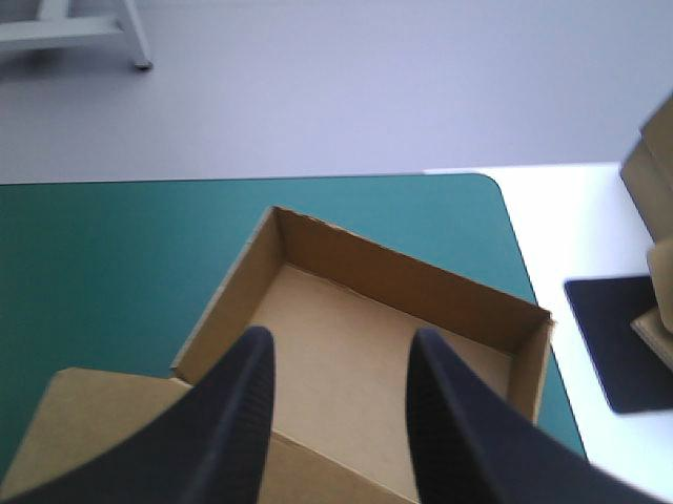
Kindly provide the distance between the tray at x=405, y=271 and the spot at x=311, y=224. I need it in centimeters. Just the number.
10.5
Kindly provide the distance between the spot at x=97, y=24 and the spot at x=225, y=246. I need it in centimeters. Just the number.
50.9
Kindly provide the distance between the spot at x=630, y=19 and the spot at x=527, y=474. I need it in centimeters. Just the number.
114.6
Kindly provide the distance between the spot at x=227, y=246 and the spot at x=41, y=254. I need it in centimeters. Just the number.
21.6
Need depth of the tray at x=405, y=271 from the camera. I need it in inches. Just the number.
20.4
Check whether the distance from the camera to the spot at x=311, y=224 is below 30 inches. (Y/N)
Y
